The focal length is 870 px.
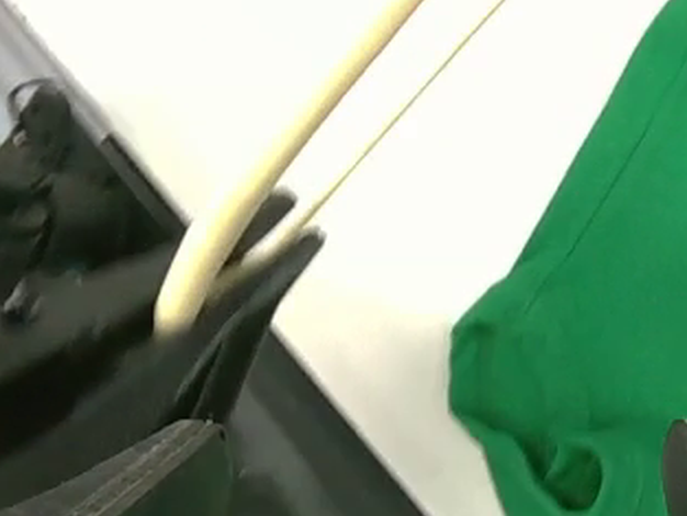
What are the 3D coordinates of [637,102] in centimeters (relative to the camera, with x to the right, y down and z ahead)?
(13.8, -7.3, 39.6)

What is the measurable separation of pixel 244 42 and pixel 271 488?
26.6 centimetres

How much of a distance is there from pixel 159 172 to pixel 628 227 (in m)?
0.30

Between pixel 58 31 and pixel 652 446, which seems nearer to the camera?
pixel 652 446

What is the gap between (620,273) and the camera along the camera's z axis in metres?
0.40

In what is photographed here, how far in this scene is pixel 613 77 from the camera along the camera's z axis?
0.41 metres

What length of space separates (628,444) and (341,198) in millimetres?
211

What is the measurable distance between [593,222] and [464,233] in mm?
72

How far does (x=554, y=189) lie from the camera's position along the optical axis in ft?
1.40

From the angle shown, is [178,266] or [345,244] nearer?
[178,266]

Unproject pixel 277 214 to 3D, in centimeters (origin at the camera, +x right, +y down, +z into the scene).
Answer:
(-1.8, -1.2, 25.3)

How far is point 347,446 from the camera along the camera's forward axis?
19.48 inches

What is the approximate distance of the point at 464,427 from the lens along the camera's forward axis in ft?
1.43

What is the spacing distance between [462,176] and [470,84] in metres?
0.05

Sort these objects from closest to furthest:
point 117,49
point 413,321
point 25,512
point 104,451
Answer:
point 25,512
point 104,451
point 413,321
point 117,49

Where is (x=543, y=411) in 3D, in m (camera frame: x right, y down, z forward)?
(0.101, 0.077, 0.425)

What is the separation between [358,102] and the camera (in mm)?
486

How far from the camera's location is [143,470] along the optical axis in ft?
0.37

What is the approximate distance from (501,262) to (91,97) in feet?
1.01

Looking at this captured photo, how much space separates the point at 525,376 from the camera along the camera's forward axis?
1.411ft

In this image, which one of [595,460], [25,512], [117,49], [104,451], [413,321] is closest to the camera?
[25,512]

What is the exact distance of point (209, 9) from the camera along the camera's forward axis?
541mm

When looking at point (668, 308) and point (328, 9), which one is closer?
point (668, 308)
